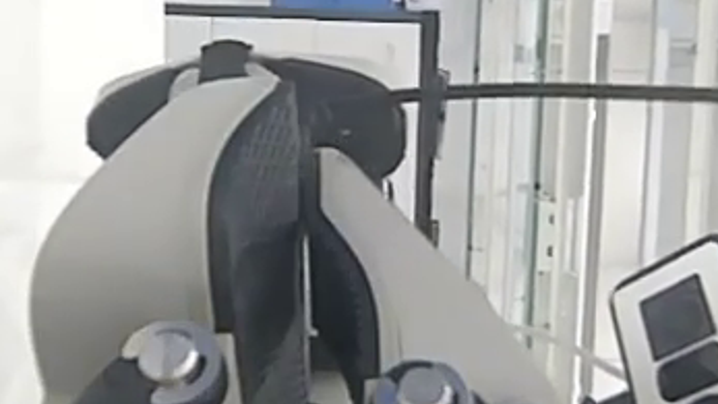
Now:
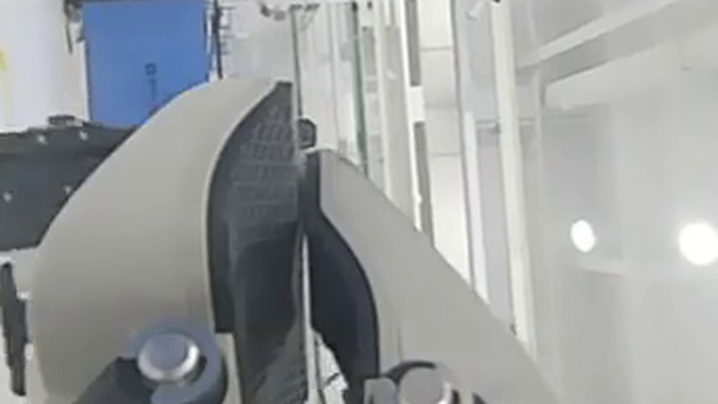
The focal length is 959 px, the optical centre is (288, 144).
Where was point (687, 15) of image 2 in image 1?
out of view
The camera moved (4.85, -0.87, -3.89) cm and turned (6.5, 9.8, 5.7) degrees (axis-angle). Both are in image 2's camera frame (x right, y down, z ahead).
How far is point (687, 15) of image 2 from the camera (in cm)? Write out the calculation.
In image 1: out of view, so can't triangulate
Estimated depth ≈ 339.7 cm
